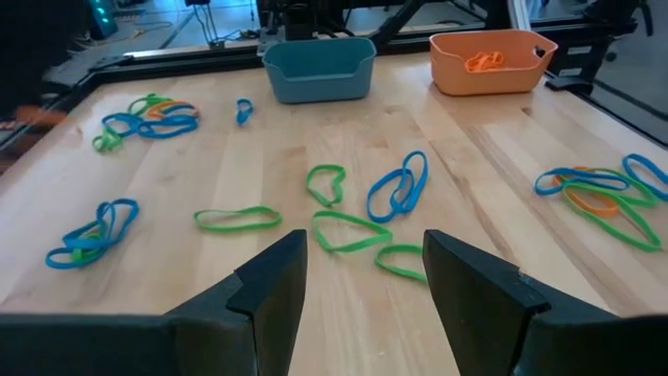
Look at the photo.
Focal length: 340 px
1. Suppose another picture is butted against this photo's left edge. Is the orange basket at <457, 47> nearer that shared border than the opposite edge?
No
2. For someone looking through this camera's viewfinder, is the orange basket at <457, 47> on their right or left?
Right
